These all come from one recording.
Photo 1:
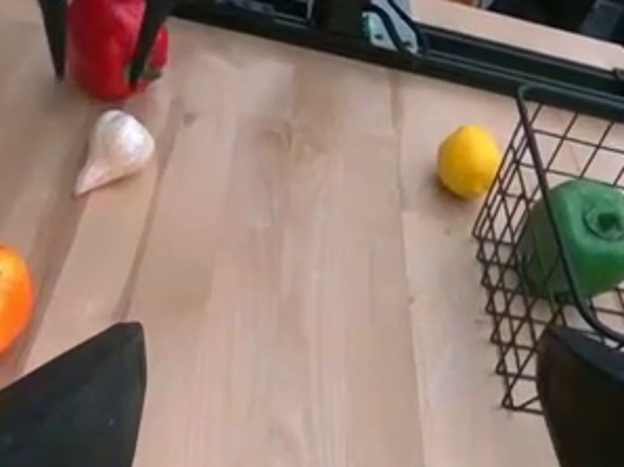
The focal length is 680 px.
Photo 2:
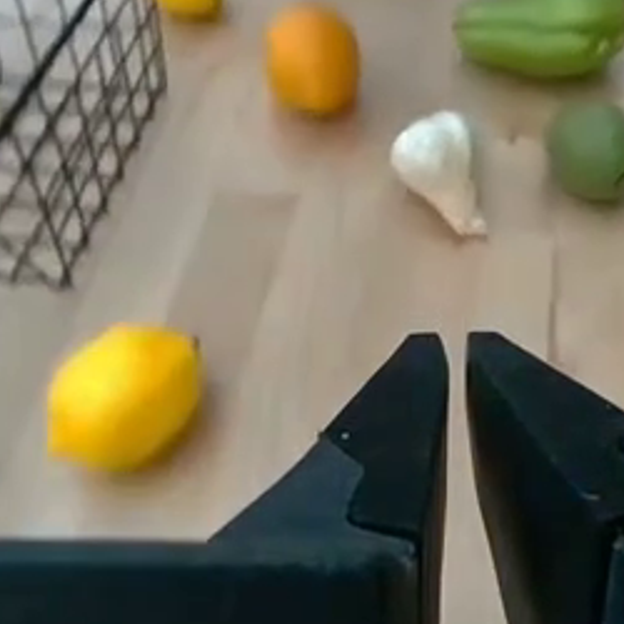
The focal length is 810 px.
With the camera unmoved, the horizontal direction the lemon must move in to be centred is right.
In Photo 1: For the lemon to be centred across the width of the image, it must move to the left.
